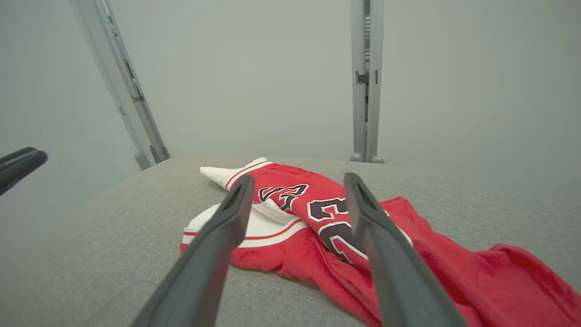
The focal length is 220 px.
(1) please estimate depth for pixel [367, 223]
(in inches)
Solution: Around 3.2 inches.
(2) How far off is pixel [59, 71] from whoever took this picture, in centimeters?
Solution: The camera is 78.8 centimeters from pixel [59, 71].
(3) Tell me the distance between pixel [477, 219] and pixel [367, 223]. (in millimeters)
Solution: Approximately 271 millimeters.
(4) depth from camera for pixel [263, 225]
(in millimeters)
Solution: 275 millimeters from the camera.
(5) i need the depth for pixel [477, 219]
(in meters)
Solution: That's 0.262 meters.
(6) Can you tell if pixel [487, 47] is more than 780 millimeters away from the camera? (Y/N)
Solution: N.
